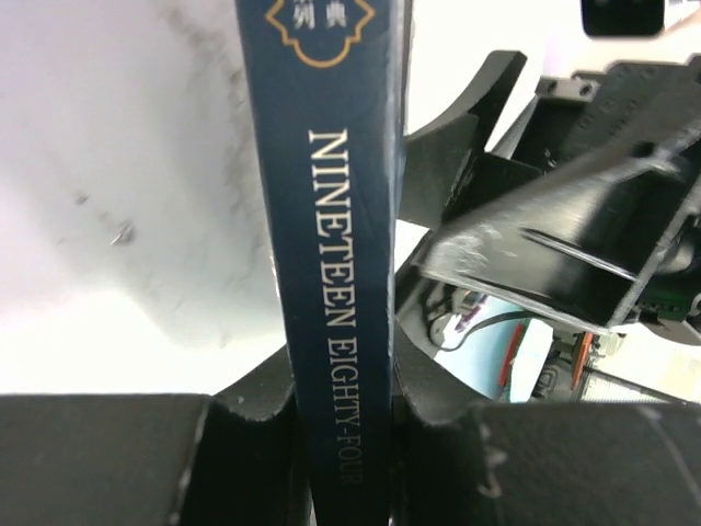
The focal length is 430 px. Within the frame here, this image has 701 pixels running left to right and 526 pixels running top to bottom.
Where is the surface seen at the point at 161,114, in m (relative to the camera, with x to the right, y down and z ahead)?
(-0.070, -0.054, 0.153)

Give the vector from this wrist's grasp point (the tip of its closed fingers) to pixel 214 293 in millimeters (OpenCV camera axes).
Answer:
(-63, -6, 44)

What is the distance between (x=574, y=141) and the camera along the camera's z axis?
18.7cm

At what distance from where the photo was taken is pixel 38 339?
138 millimetres

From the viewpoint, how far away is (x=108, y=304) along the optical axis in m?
0.154

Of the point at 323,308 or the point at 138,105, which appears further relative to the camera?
the point at 138,105

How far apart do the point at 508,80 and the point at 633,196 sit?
100mm

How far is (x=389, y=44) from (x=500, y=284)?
11.4 centimetres

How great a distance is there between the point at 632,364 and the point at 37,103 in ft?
14.540

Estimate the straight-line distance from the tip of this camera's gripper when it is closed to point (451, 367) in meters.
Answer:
0.397

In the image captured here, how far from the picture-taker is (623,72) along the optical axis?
0.578 feet

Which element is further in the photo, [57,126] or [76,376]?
[76,376]

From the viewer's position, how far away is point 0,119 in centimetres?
11.6

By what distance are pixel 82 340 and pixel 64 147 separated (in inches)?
2.59

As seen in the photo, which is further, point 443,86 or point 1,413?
point 443,86

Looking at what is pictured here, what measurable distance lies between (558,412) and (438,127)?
0.631ft

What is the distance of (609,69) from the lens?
0.607 ft

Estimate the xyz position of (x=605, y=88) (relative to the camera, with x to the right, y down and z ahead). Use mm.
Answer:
(106, -75, 182)

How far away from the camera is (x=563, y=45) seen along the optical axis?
54.2cm

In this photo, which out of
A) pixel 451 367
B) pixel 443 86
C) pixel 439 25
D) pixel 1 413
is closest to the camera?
pixel 1 413

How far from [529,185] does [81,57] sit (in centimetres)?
14.7

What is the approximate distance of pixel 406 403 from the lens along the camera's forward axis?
7.2 centimetres

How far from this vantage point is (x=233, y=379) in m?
0.218

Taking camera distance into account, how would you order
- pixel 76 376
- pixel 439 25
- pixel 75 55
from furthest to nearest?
pixel 439 25, pixel 76 376, pixel 75 55

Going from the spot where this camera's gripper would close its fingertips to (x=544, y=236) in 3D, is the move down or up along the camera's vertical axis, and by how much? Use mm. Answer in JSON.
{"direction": "up", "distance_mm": 28}

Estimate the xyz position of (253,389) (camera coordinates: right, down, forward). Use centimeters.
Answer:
(-1.9, 2.3, 8.0)

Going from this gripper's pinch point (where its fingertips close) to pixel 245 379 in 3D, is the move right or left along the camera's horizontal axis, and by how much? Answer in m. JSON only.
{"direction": "left", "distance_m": 0.021}
